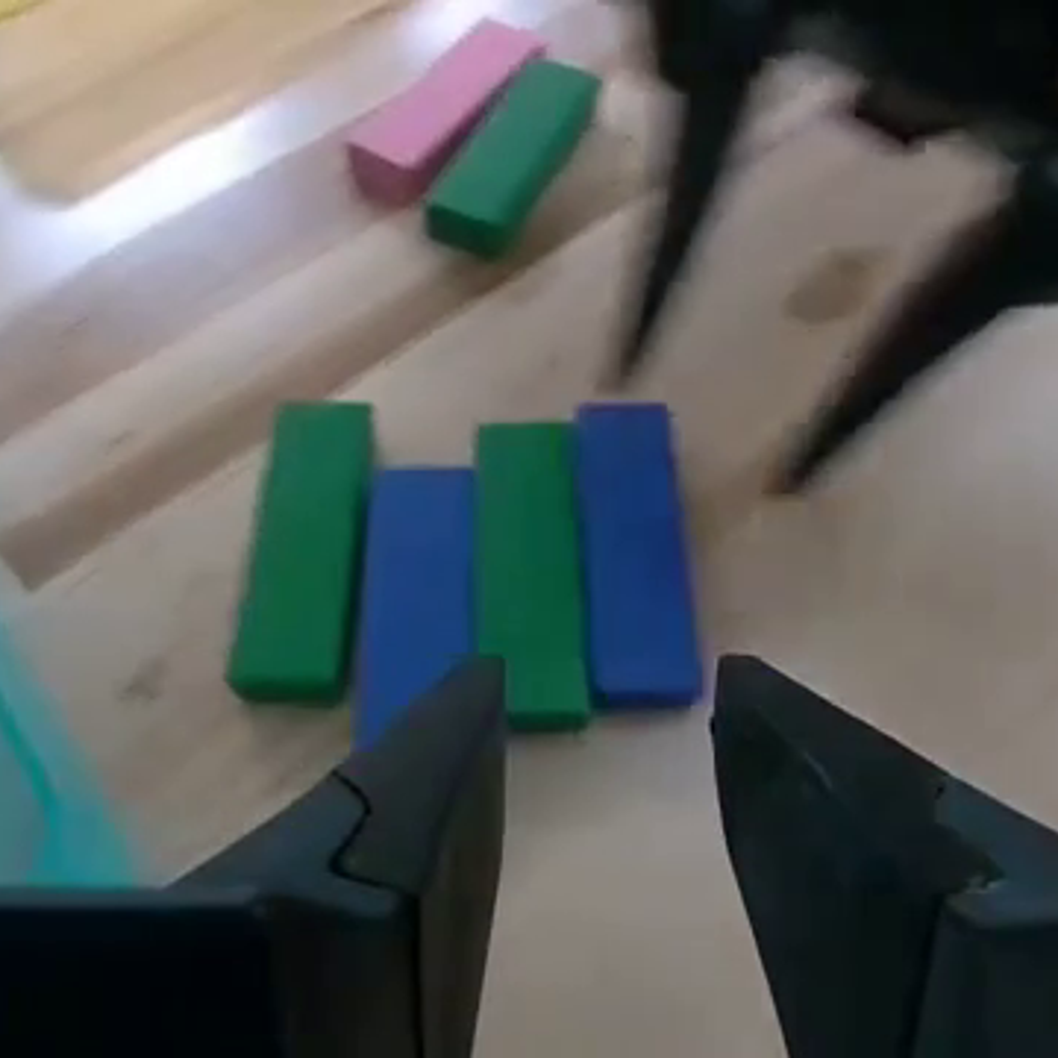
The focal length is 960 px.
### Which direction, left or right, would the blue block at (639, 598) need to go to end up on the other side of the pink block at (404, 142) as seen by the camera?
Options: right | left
left

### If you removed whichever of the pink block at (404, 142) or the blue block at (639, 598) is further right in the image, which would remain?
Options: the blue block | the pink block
the pink block

